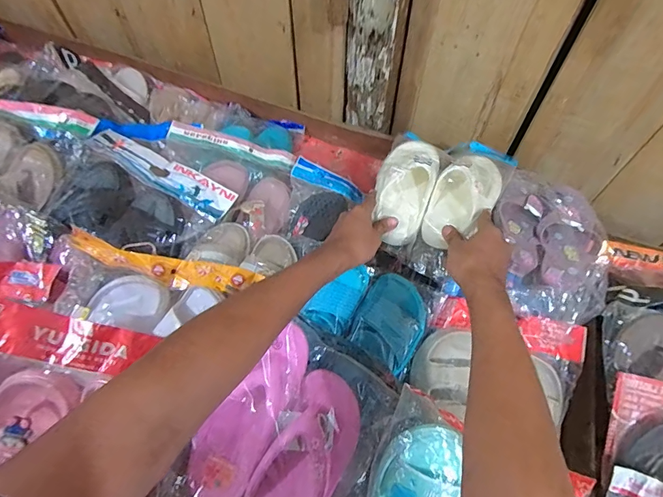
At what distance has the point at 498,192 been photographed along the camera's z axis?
23.93 inches

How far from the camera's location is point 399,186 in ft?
2.02

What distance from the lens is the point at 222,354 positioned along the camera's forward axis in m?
0.33

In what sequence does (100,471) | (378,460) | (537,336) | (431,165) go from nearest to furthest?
(100,471) < (378,460) < (537,336) < (431,165)

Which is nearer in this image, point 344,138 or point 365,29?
point 365,29

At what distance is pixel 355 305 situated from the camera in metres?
0.57

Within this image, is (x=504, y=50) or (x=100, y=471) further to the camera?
(x=504, y=50)

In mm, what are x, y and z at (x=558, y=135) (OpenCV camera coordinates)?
(433, -214, 721)

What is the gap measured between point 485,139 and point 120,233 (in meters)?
0.68

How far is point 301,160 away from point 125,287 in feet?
1.11

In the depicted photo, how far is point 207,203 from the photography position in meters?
0.63

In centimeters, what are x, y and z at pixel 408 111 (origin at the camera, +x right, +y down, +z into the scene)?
(16.1, -28.6, 80.8)

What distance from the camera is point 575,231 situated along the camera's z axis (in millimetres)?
588

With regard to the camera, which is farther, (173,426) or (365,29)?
(365,29)

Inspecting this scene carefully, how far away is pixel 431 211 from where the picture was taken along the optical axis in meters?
0.60

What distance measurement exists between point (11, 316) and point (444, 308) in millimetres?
515

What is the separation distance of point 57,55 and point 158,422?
865 millimetres

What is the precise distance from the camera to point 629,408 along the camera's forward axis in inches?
19.02

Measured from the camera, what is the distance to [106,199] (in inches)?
24.04

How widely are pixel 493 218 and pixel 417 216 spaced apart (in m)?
0.12

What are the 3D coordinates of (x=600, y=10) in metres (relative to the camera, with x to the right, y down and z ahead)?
(0.381, -0.337, 0.533)

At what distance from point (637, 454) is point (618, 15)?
588 millimetres

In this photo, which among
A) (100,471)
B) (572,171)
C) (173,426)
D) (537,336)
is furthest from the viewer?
(572,171)
